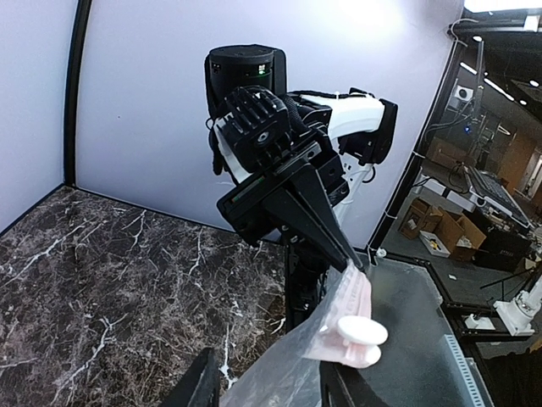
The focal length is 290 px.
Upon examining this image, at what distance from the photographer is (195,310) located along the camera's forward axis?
21.14 inches

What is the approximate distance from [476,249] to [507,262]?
74.8 centimetres

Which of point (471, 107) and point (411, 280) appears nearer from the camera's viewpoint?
point (471, 107)

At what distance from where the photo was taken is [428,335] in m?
0.62

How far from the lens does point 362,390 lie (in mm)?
62

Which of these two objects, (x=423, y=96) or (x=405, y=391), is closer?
(x=405, y=391)

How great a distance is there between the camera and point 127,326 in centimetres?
45.6

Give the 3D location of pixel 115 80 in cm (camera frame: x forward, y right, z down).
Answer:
(68.7, -41.3, -34.4)

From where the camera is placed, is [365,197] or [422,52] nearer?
[422,52]

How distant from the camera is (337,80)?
26.13 inches

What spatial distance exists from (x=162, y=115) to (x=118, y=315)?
51.6cm

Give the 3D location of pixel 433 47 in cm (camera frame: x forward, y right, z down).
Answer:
(59.5, 44.3, -41.0)

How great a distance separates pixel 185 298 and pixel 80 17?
0.79m

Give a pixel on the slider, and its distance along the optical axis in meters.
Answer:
(362, 332), 0.077 meters

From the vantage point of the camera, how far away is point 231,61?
0.696ft

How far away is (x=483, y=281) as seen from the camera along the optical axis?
2.49m

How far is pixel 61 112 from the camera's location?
2.242 ft

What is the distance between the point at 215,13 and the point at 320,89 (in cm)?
32.5
